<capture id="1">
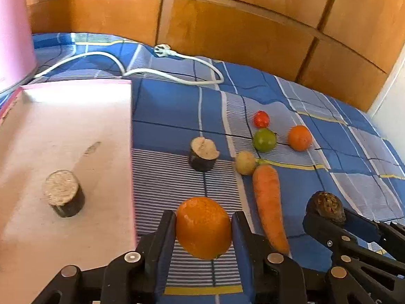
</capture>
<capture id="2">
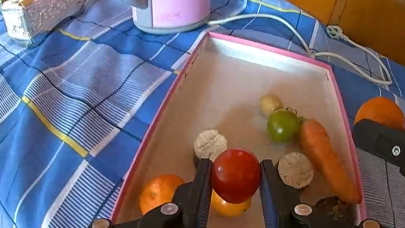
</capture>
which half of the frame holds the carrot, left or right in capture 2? right
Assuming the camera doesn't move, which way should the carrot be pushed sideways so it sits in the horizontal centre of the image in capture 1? left
